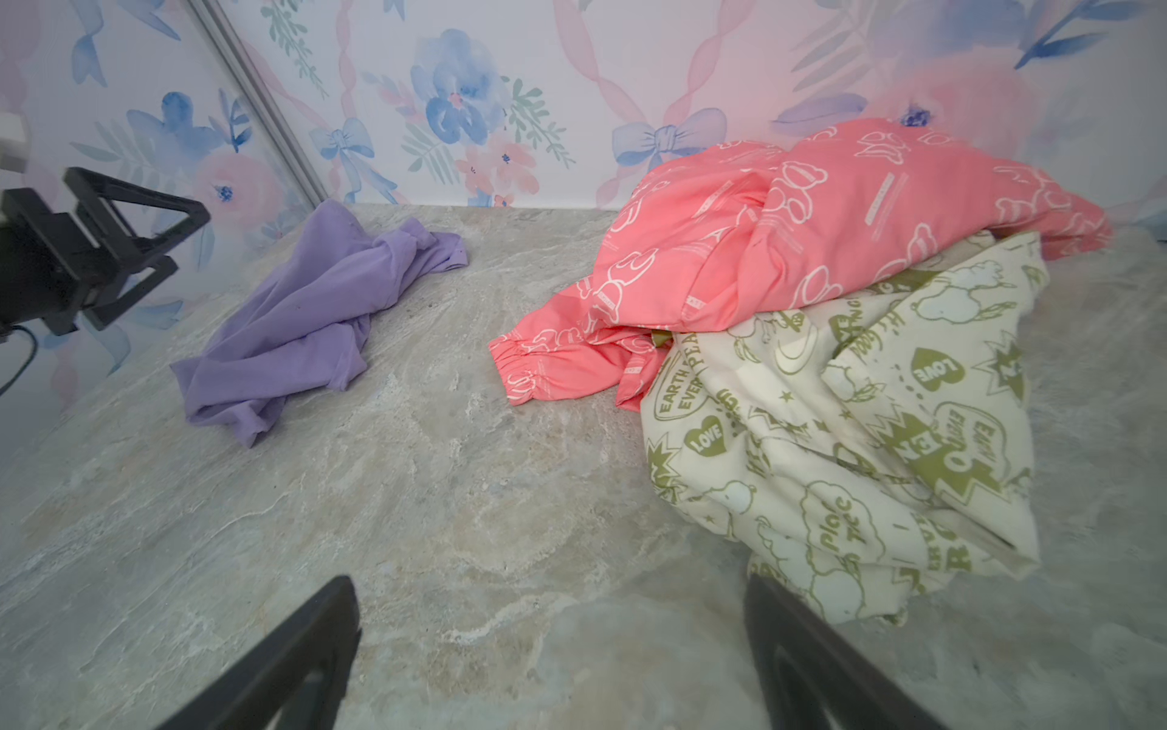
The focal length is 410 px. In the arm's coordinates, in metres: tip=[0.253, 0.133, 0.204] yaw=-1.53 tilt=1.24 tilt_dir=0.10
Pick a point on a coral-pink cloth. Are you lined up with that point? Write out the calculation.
Coral-pink cloth: at (747, 229)
Where the gripper would land if lowered straight down: (612, 708)
Offset right in the image ≈ 0.130 m
Offset up in the image ≈ 0.231 m
Image right, in the arm's axes = (cos(yaw), sin(yaw)) = (cos(-1.53), sin(-1.53)) = (0.041, -0.999)
Image up, in the arm's axes = (-sin(yaw), cos(yaw)) = (0.999, 0.041)
Move = offset right × image right + offset up × image up = 0.130 × (0.041, -0.999) + 0.231 × (0.999, 0.041) = (0.236, -0.120) m
Goal = tip + move = (0.253, 0.133) + (0.236, -0.120) = (0.489, 0.013) m
Distance to move = √(0.236² + (-0.120)²) = 0.265 m
Lined up (within 0.02 m)? 0.265 ≥ 0.02, so no
